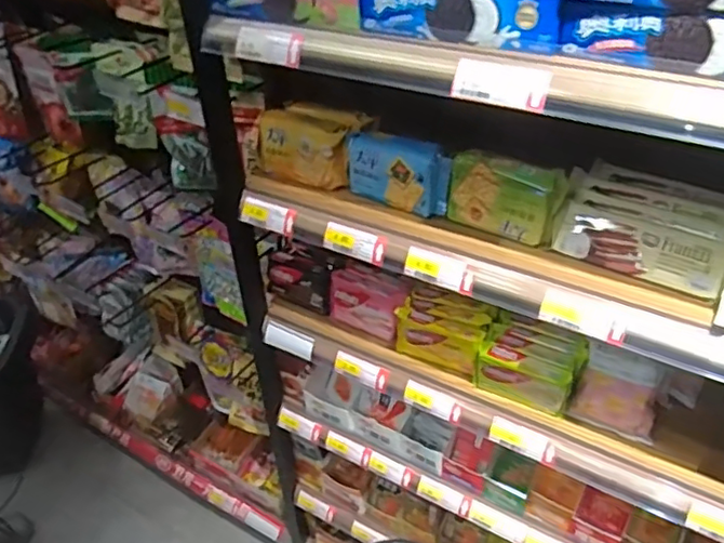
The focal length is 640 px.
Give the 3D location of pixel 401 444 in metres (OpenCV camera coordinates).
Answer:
(0.067, 0.293, 1.079)

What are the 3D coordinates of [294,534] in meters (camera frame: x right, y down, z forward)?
(-0.158, 0.616, 1.488)

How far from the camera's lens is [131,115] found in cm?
124.1

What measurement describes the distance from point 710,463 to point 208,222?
37.47 inches

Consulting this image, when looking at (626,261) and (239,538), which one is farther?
(239,538)

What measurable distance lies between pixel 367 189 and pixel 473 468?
49.6 cm

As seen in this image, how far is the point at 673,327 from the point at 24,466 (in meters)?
1.798

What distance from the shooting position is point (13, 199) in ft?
5.300

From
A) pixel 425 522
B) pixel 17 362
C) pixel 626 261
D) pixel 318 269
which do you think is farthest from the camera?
pixel 17 362

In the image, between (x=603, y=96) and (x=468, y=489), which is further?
(x=468, y=489)

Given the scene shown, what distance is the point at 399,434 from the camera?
1.082 meters

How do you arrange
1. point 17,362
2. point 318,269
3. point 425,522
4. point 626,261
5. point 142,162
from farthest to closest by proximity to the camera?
point 17,362
point 142,162
point 425,522
point 318,269
point 626,261

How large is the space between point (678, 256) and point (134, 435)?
61.17 inches

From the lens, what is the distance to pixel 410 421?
109.1cm

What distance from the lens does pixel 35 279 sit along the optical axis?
5.637 feet

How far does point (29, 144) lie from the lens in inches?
60.41

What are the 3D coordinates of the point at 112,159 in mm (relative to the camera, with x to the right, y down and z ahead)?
(-571, -257, 1458)

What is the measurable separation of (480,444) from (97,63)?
996mm

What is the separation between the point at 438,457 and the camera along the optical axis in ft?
3.475

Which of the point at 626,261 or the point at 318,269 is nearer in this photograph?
the point at 626,261

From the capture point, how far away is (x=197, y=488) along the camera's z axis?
1.654 meters

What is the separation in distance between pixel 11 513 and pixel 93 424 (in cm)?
29.3

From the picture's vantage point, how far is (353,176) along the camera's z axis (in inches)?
34.43
